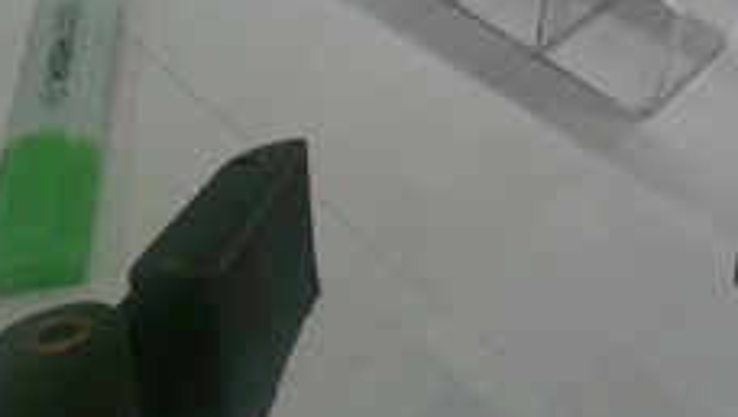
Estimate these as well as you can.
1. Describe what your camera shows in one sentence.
A dark gripper finger reaches over a whitish surface with thin lines on it, with a green highlighter at the left and part of a clear plastic container at the top right.
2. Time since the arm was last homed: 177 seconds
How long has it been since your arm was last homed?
177 seconds
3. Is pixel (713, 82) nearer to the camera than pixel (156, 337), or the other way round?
pixel (156, 337)
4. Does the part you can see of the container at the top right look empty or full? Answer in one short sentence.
The part I can see looks empty.
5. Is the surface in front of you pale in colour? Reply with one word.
Yes
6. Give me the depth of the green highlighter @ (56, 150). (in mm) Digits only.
197
